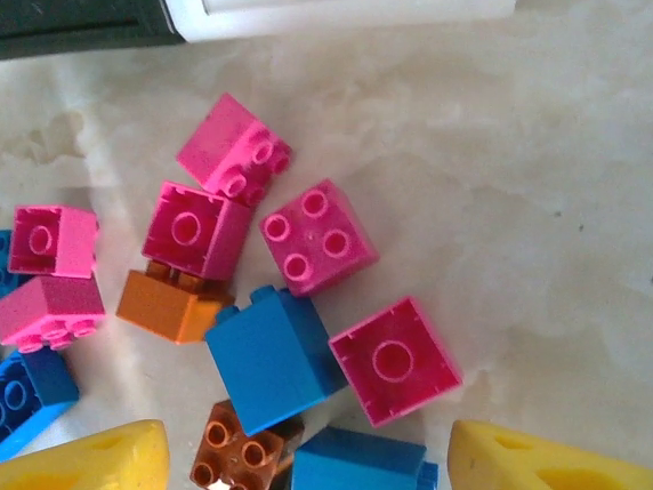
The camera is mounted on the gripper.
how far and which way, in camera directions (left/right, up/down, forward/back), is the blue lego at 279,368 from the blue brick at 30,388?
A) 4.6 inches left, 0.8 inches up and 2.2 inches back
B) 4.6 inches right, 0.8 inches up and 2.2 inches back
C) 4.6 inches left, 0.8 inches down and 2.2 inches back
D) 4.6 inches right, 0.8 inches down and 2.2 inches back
B
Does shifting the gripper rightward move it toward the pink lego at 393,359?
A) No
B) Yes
B
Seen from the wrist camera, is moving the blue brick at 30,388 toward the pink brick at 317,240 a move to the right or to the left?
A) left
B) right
B
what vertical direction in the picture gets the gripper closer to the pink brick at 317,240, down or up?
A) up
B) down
A
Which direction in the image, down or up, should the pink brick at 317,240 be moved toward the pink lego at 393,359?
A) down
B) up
A
